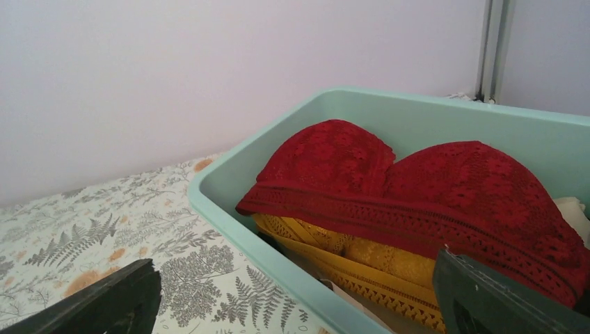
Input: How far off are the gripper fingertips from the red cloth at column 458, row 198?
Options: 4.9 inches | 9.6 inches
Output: 4.9 inches
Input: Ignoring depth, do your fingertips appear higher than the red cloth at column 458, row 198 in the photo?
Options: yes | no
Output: no
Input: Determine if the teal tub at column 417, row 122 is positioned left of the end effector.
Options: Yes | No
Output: No
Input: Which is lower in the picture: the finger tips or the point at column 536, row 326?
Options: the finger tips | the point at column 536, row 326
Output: the point at column 536, row 326
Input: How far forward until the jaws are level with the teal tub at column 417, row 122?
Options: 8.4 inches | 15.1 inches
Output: 8.4 inches
